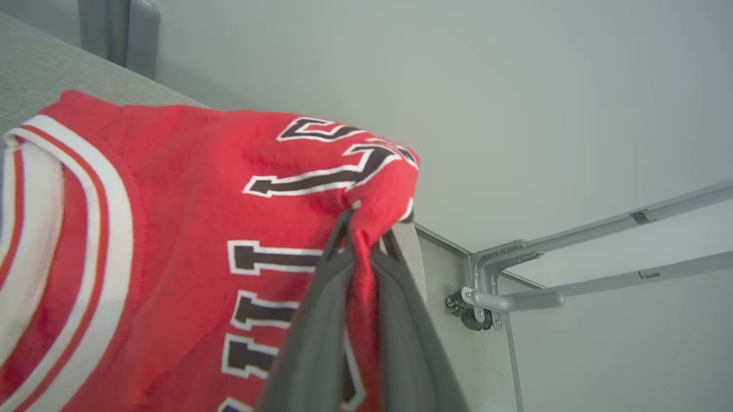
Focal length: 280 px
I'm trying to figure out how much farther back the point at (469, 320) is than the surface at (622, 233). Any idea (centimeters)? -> about 16.8 cm
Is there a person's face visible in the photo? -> No
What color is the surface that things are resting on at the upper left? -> Gray
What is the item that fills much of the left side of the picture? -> A red sports jersey
